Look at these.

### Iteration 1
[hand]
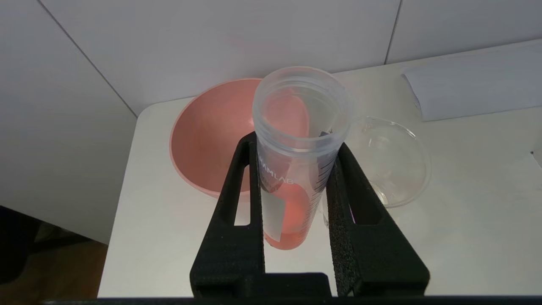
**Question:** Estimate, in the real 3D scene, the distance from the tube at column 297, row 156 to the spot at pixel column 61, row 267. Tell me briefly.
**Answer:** About 55.0 inches, straight-line.

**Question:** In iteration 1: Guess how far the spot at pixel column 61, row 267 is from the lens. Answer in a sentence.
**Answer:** I'd estimate 43.2 inches.

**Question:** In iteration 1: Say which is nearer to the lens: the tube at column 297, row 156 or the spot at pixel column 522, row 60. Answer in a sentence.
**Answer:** The tube at column 297, row 156 is closer.


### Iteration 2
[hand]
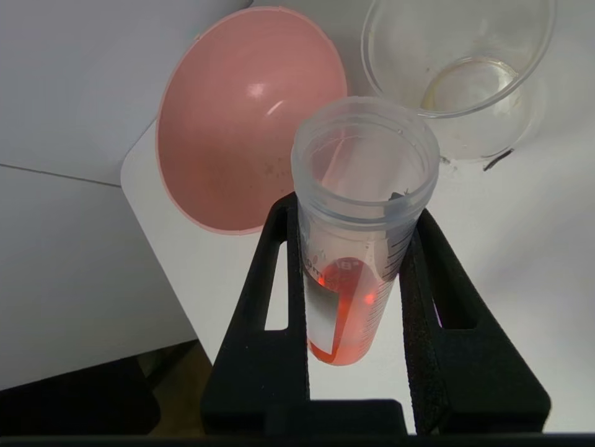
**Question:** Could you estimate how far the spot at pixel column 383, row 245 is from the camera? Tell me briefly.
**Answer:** Around 3.9 inches.

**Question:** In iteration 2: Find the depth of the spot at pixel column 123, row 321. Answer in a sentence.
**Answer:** The camera is 27.5 inches from the spot at pixel column 123, row 321.

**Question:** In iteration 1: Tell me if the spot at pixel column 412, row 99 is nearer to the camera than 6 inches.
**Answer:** no

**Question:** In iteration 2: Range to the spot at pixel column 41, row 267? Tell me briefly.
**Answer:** 18.6 inches from the camera.

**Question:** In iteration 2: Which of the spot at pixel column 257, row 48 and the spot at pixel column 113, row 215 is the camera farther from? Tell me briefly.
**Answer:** the spot at pixel column 113, row 215

